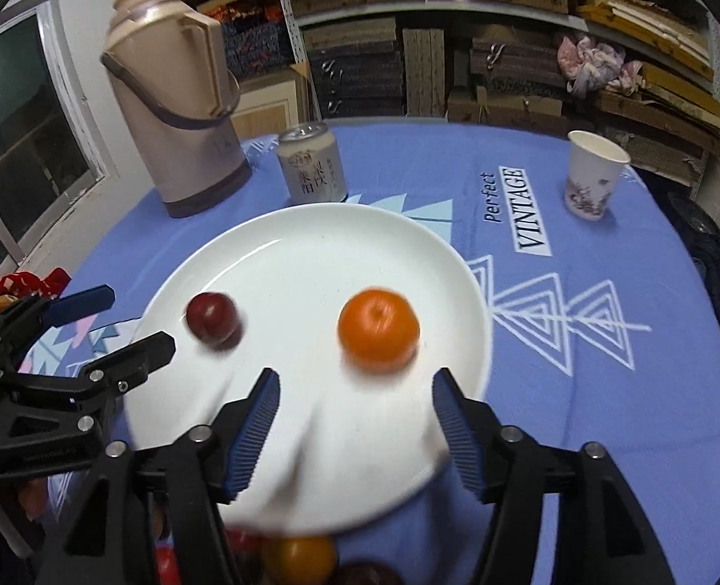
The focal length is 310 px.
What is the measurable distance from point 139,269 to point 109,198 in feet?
3.642

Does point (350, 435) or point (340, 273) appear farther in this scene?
point (340, 273)

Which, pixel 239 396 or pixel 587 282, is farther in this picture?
pixel 587 282

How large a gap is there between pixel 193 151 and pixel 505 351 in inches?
16.61

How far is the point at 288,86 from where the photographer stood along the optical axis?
103.7 cm

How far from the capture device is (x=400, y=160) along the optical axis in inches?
15.03

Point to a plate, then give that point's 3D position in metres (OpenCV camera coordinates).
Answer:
[286, 250], at (-0.067, -0.038, 0.269)

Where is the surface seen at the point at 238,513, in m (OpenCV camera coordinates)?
(-0.060, 0.109, 0.113)

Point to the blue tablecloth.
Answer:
(608, 419)

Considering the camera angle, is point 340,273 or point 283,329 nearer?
point 283,329

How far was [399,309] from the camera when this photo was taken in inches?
6.67

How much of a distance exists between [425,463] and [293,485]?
7.6 centimetres

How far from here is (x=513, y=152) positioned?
1.219ft

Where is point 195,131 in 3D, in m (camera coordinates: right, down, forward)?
(-0.214, -0.213, 0.317)

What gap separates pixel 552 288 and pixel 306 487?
0.227 m

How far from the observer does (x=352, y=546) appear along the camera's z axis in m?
0.121

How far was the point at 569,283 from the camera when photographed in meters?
0.213

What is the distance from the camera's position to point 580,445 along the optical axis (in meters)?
0.131

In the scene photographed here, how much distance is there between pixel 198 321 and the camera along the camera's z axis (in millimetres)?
188
